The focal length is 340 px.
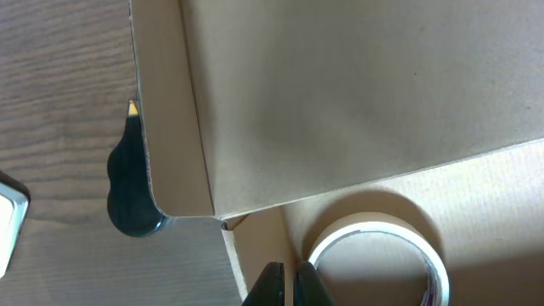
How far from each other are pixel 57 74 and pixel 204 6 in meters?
0.168

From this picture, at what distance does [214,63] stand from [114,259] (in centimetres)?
19.7

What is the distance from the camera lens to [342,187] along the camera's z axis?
12.9 cm

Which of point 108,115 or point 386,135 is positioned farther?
point 108,115

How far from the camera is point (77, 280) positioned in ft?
0.911

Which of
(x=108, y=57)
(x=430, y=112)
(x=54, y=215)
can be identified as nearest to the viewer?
(x=430, y=112)

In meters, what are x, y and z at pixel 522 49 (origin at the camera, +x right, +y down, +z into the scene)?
(0.094, -0.039, 0.121)

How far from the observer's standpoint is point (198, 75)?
0.155 m

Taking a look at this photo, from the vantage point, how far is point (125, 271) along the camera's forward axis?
0.268 meters

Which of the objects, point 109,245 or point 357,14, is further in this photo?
point 109,245

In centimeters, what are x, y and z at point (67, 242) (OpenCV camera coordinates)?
(-16.6, 7.3, 27.6)

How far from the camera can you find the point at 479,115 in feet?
0.397

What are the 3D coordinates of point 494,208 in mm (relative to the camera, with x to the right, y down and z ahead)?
(144, 36, 207)

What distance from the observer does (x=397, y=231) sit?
7.81 inches

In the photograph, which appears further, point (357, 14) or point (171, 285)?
point (171, 285)

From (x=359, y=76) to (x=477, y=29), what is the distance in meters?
0.048

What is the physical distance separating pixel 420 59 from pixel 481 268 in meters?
0.160

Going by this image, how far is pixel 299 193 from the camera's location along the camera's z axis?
0.133m

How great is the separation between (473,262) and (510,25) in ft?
0.509

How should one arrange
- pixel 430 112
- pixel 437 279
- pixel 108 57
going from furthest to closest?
pixel 108 57 > pixel 437 279 > pixel 430 112

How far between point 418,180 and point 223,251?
0.485 feet

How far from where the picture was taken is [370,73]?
0.442 feet

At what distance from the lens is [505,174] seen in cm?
20.5
